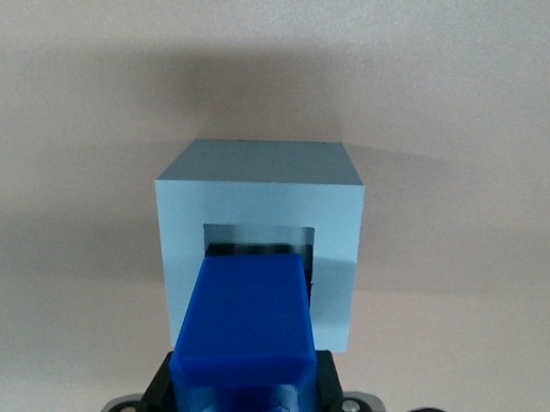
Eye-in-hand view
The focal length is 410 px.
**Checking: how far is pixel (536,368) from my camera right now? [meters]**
0.31 meters.

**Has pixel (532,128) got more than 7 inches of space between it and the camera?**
Yes.

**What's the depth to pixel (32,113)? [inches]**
10 inches.

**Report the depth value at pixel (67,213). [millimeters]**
271 millimeters.

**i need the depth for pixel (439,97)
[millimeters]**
237 millimeters.

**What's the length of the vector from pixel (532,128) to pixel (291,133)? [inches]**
6 inches.

